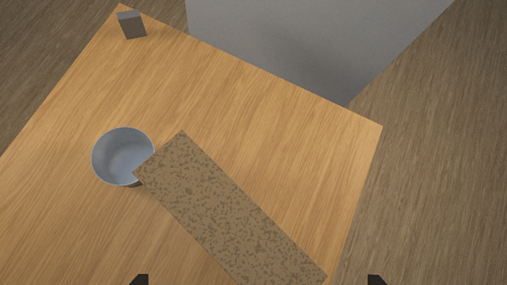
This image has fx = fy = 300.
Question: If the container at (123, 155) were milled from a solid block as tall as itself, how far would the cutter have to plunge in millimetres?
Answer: 56 mm.

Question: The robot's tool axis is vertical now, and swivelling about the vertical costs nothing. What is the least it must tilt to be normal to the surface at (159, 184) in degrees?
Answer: 0°.

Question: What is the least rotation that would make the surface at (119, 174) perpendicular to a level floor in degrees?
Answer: 90°.

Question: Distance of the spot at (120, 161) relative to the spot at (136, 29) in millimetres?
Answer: 244 mm.

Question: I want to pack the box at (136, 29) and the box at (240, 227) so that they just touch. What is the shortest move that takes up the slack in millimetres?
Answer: 255 mm.

